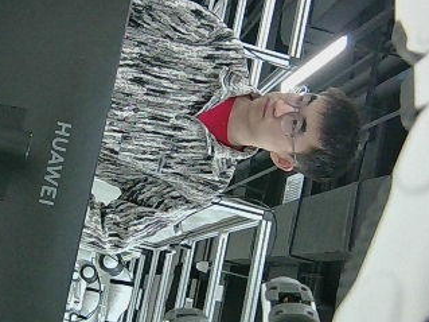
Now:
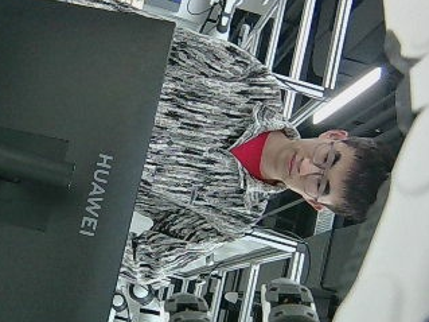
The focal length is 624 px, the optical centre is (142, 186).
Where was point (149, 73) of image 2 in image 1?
[108, 39]
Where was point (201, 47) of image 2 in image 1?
[166, 10]
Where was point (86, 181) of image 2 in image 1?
[45, 149]
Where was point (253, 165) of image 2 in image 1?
[220, 131]
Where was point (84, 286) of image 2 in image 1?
[44, 255]
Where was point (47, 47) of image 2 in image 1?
[3, 13]
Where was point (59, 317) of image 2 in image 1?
[20, 287]
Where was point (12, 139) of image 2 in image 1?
out of view
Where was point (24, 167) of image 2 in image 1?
out of view
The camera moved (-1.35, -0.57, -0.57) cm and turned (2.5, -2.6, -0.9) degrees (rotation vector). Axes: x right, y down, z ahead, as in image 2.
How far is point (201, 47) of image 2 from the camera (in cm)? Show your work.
Same point in image 1: (166, 10)
Lens distortion: small
Corrected for the turn = (166, 10) rotated by (-2.5, 2.6, 0.9) degrees = (197, 39)
Parallax in y = 39 - 47 = -8 px, too small to triangulate
Depth by eye ≈ 146.9 cm
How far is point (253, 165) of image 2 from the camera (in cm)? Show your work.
Same point in image 1: (220, 131)
Lens distortion: small
Corrected for the turn = (220, 131) rotated by (-2.5, 2.6, 0.9) degrees = (249, 160)
Parallax in y = 160 - 165 = -5 px, too small to triangulate
Depth by eye ≈ 151.1 cm
